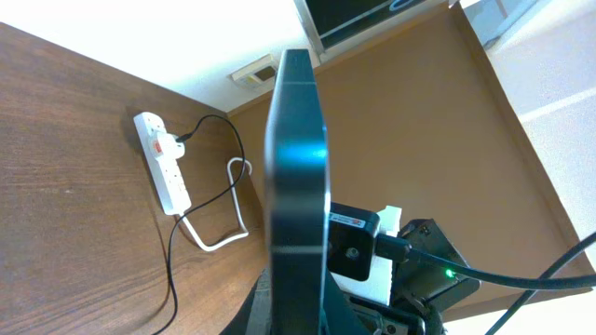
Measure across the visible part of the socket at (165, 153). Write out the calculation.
Real size ≈ 20.4 cm
Edge pixels: (152, 113), (184, 211)
Size in pixels = √((184 − 152)² + (211 − 113)²) = 103 px
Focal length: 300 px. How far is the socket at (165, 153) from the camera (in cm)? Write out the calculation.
Depth = focal length × real size ÷ size in pixels = 300 × 20.4 ÷ 103 = 59.4 cm
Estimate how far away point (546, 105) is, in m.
1.654
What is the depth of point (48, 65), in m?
0.450
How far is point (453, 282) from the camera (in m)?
0.253
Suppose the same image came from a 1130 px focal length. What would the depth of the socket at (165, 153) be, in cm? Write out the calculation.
Depth = focal length × real size ÷ size in pixels = 1130 × 20.4 ÷ 103 = 223.8 cm
